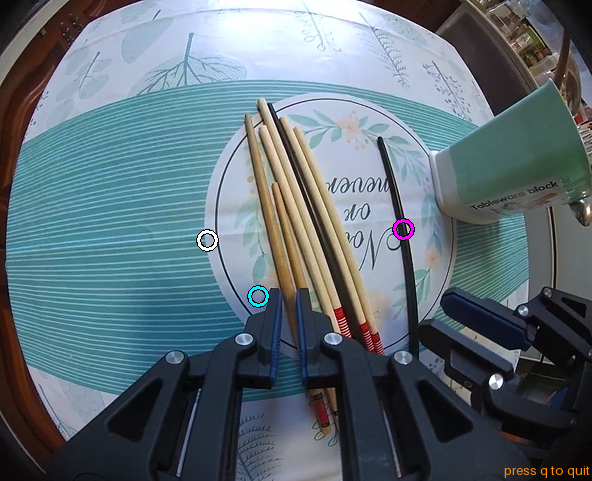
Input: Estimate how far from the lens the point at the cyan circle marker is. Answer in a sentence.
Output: Measured from the camera, the point at the cyan circle marker is 13.1 cm away.
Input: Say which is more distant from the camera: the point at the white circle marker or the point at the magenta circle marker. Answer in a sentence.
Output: Of the two, the point at the white circle marker and the point at the magenta circle marker, the farther is the point at the magenta circle marker.
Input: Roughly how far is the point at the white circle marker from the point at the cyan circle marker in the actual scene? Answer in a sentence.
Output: In the real scene, the point at the white circle marker and the point at the cyan circle marker are separated by 4.5 cm, point to point.
